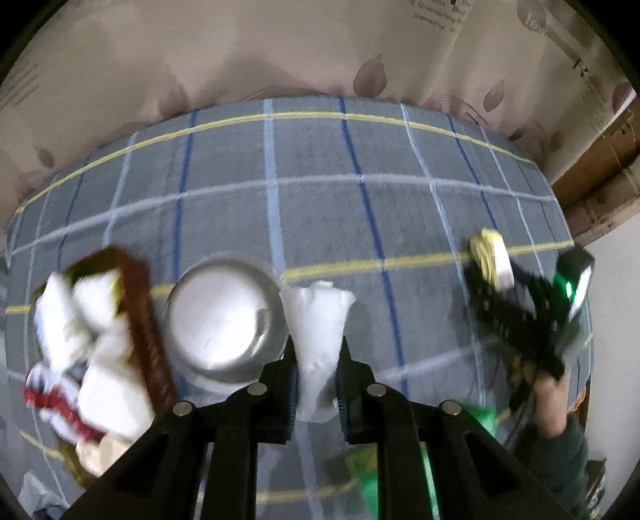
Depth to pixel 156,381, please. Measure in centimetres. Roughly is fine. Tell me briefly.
It's about 16 cm away.

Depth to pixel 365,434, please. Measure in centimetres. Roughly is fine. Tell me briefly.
It's about 6 cm away.

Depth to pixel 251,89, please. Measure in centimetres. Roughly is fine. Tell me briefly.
It's about 26 cm away.

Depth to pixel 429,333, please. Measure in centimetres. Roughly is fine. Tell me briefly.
It's about 23 cm away.

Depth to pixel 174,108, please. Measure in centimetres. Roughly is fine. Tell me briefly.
It's about 25 cm away.

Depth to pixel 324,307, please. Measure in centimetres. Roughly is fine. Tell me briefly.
It's about 11 cm away.

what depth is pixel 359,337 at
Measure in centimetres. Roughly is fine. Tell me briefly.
That's 22 cm.

